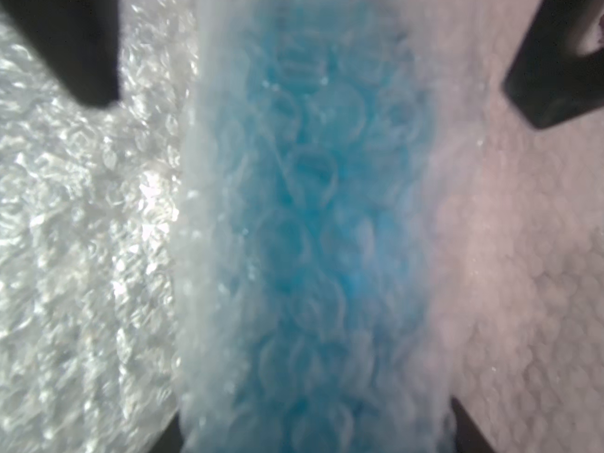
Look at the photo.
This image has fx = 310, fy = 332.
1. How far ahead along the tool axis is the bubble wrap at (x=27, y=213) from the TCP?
2.0 cm.
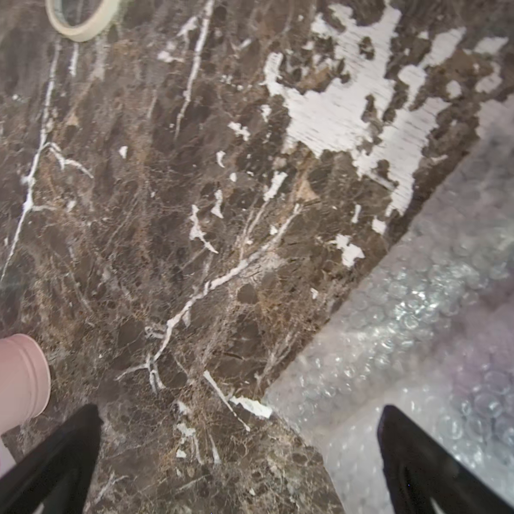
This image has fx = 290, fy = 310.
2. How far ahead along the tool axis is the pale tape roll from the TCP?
26.9 cm.
